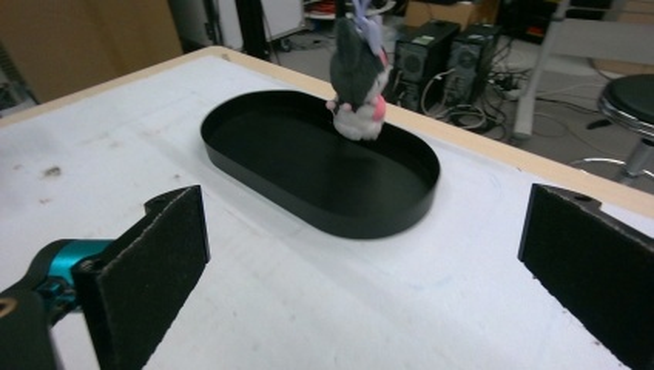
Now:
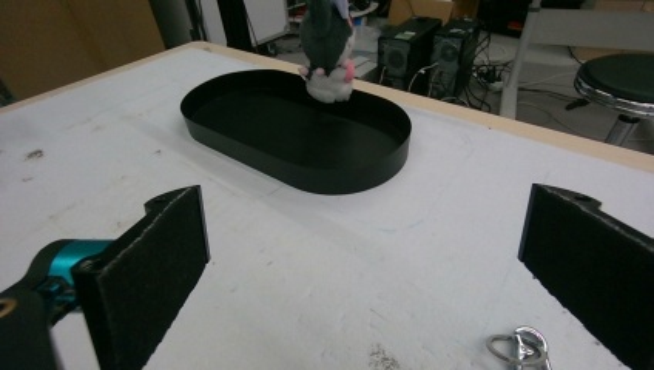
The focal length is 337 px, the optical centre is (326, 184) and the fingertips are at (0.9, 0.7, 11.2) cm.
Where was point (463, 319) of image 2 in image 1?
out of view
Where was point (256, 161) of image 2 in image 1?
[278, 196]
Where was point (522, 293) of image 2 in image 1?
out of view
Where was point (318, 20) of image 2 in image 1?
[346, 54]
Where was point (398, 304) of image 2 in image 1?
out of view
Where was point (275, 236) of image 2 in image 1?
[298, 286]
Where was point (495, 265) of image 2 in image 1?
[529, 337]
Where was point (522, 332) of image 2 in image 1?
out of view
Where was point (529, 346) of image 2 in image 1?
out of view
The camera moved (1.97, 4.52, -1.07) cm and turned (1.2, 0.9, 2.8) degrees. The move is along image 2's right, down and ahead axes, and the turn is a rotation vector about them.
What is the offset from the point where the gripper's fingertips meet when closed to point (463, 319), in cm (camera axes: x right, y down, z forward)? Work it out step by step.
Same point in image 1: out of view, so can't triangulate
Depth by eye ≈ 21.4 cm
Right of the camera ≈ 8.8 cm
Down from the camera ≈ 8.7 cm
Offset = (right, down, depth) - fingertips = (8.8, 8.7, 21.4) - (0.9, 0.7, 11.2) = (7.9, 8.0, 10.2) cm
Between the fingers? no
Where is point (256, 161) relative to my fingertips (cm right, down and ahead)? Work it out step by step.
Same point in image 1: (278, 196)
Lens distortion: small
With the camera's turn undone = (278, 196) rotated by (-1.2, -0.9, -2.8) degrees = (273, 206)
Disparity in y = 206 - 161 = 45 px
Pixels from centre = 206 - 184 = 22 px
Depth = (focal length * move down - pixels from centre * move ahead) / disparity = (337 * 4.52 - 22 * (-1.07)) / 45 = (1523.24 - (-23.54)) / 45 = 1546.78 / 45 = 34.4 cm
Right of the camera = (x - centre x) * depth / focal length = (256 - 326) * 34.4 / 337 = -7.1 cm
Down from the camera = (y - centre y) * depth / focal length = (161 - 184) * 34.4 / 337 = -2.3 cm
Offset = (right, down, depth) - fingertips = (-7.1, -2.3, 34.4) - (0.9, 0.7, 11.2) = (-8.0, -3.0, 23.2) cm
Between the fingers? no
